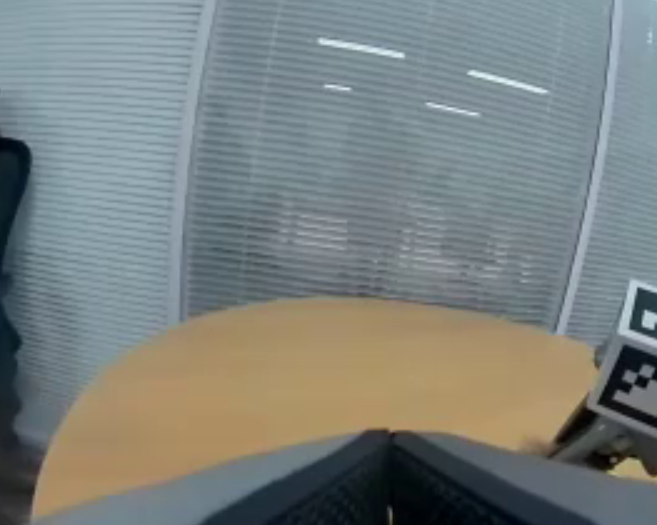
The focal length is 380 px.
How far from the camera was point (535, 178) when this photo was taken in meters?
0.926

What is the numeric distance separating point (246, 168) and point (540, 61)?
857 millimetres

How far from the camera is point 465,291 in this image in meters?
1.002

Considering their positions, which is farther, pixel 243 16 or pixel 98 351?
pixel 98 351

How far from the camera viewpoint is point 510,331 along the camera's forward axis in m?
0.823

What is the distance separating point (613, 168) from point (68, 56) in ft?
5.260

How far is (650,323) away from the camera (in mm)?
195

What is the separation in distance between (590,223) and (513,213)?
0.257m

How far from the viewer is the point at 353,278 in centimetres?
100.5

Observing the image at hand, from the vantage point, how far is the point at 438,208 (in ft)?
3.135

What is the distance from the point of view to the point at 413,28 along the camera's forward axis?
2.817 ft

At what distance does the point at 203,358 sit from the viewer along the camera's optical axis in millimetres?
542

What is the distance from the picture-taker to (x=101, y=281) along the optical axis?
1033 mm

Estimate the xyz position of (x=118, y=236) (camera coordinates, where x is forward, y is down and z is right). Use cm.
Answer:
(100.2, -6.8, -58.4)

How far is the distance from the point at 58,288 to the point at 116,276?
21.7 centimetres

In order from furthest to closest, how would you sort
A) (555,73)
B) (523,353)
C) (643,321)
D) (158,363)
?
(555,73) > (523,353) > (158,363) > (643,321)

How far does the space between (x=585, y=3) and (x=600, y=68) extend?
0.205 metres

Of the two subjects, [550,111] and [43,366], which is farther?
[43,366]

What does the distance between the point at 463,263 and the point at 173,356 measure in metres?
0.757

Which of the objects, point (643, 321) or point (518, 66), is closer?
point (643, 321)

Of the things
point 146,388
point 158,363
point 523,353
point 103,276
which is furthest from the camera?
point 103,276

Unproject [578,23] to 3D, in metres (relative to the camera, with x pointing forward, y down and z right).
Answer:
(0.821, -0.695, 0.701)

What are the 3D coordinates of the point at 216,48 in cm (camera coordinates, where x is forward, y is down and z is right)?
(89.1, -54.7, -30.4)
